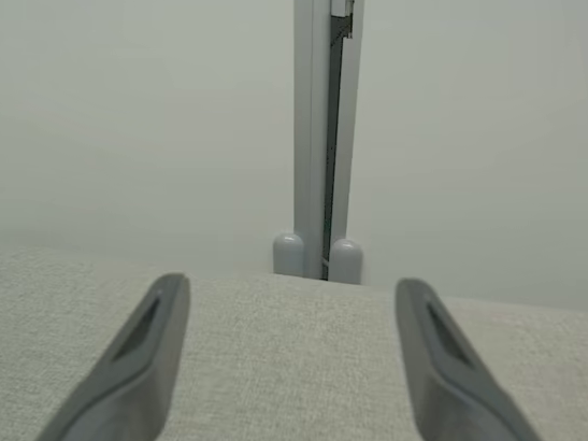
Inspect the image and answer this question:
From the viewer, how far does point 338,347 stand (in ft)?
0.89

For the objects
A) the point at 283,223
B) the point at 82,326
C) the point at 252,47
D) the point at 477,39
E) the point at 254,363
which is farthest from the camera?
the point at 283,223

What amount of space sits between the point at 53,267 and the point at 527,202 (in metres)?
0.45

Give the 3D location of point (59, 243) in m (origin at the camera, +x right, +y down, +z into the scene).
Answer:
(-0.319, 0.031, 0.711)

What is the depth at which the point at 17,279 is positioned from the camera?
335 mm

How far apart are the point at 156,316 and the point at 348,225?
522 millimetres

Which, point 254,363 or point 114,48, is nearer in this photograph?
point 254,363

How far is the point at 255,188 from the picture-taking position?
0.61 meters

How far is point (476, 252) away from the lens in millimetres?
583

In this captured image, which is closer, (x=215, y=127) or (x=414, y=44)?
(x=414, y=44)

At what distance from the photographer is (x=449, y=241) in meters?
0.59

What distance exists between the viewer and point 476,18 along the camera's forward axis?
0.48 meters

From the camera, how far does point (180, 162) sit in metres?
0.61

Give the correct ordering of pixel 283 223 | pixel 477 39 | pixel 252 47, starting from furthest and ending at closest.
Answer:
pixel 283 223 → pixel 252 47 → pixel 477 39

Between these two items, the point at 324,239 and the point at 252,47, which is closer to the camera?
the point at 252,47

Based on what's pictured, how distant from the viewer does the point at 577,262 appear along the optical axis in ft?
1.84

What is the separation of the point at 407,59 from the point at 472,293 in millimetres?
275

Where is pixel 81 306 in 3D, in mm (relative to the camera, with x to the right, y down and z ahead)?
(-125, 50, 305)

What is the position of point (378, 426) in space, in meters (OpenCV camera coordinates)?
(0.037, 0.090, 0.221)

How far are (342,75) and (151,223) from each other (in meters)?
0.30

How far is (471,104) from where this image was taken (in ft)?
1.69

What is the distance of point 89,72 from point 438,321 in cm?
58.4

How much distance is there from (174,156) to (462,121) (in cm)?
31.8
